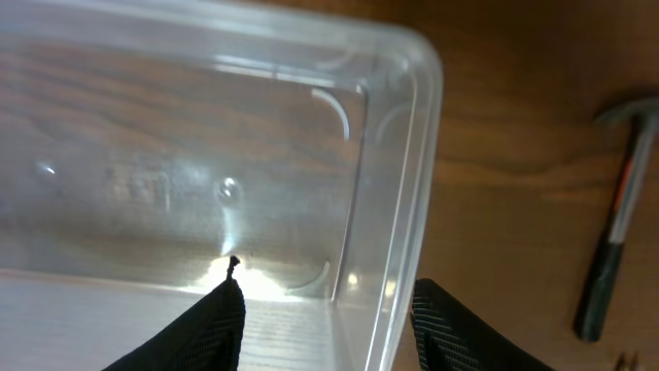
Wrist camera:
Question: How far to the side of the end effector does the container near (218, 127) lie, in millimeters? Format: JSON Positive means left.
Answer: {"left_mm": 72}

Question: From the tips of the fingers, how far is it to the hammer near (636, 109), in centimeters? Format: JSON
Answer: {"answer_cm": 26.0}

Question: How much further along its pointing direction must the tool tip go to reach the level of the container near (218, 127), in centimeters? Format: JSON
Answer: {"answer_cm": 14.5}

